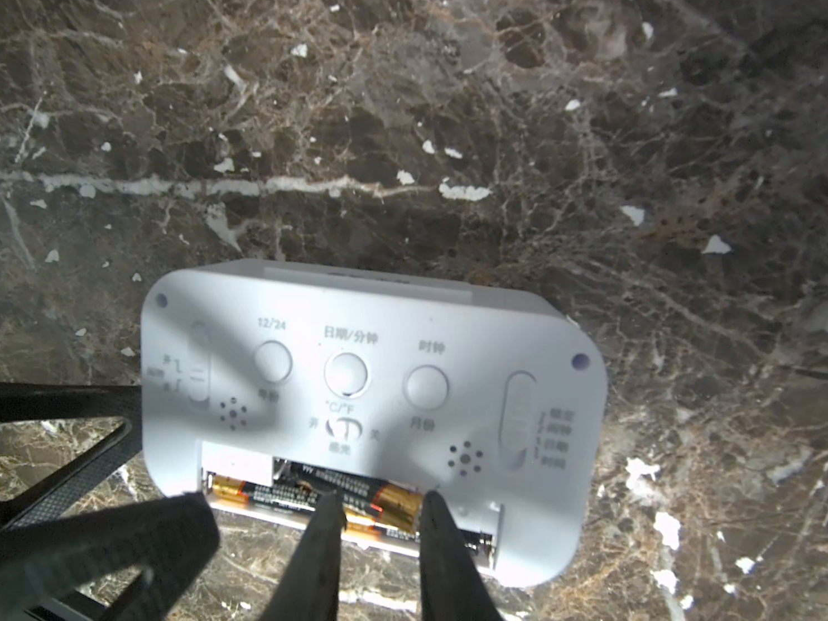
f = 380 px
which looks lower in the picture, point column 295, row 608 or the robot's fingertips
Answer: point column 295, row 608
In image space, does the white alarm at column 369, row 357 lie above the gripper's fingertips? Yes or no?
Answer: yes
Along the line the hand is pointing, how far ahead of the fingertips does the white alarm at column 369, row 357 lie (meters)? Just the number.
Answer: 0.025
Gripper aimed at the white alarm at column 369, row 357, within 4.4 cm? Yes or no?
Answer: yes
